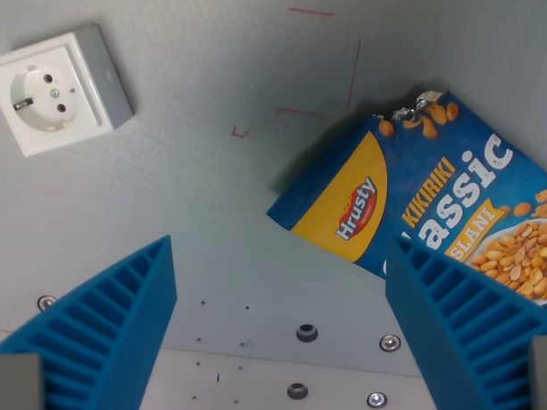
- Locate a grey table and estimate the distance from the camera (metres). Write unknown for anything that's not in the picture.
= x=218, y=213, 0.41 m
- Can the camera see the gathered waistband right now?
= No.
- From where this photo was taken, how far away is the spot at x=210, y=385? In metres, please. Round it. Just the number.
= 0.47
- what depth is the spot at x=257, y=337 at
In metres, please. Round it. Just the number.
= 0.45
